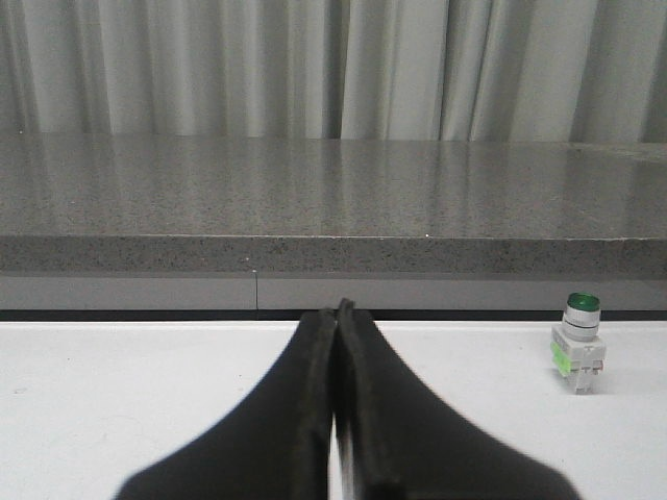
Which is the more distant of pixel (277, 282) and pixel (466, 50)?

pixel (466, 50)

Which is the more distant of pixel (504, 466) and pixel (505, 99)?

pixel (505, 99)

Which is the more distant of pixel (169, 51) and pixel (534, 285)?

pixel (169, 51)

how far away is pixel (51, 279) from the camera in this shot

around 20.5 in

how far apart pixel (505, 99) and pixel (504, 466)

around 46.2 in

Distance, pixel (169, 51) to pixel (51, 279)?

around 26.5 in

